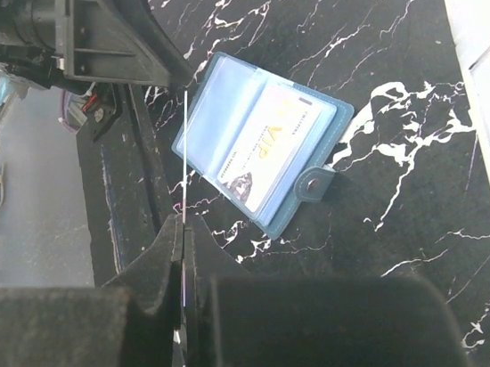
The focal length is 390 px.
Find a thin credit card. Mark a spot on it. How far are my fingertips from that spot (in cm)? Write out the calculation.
Where the fingertips would meet: pixel (185, 221), depth ≈ 14.9 cm
Thin credit card: pixel (285, 114), depth ≈ 27.9 cm
Ahead = object depth - fingertip depth = 27.9 - 14.9 = 13.0 cm
Right of the fingertips ≈ 7.1 cm
Down from the fingertips ≈ -6.1 cm
Distance = √(ahead² + right² + down²) = √(13.0² + 7.1² + (-6.1)²) = 16.0 cm
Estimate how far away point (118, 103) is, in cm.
50.1
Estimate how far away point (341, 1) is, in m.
0.277
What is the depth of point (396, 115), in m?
0.229
